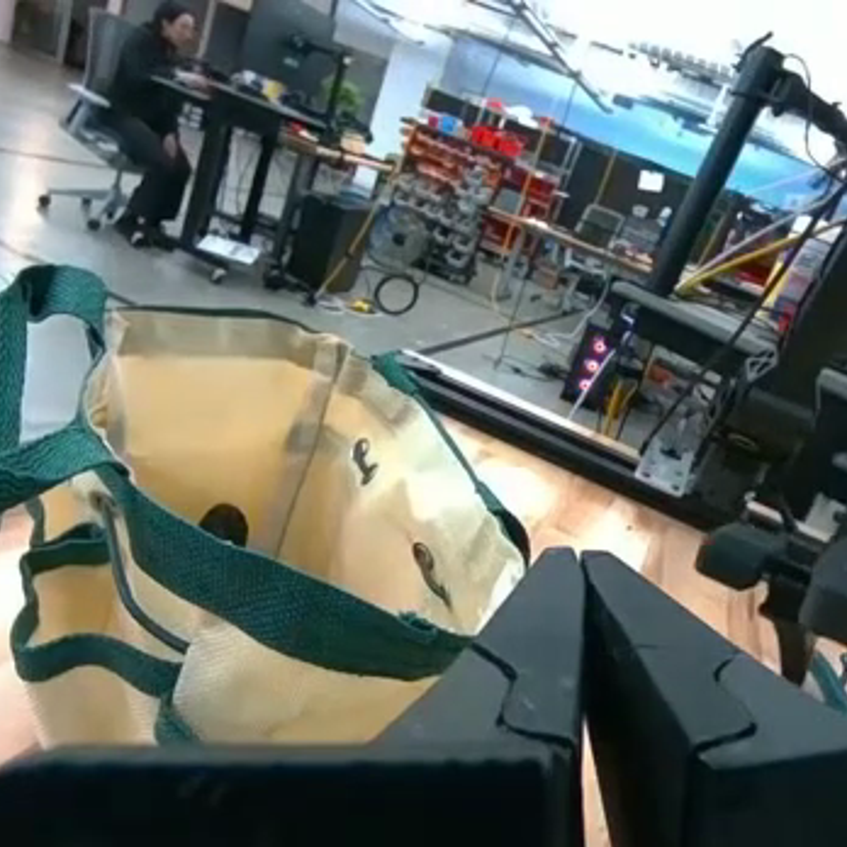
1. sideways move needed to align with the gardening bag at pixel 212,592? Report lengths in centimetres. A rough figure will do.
Left 7 centimetres.
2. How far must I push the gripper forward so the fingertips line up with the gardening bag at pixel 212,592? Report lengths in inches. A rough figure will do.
Approximately 2 inches.
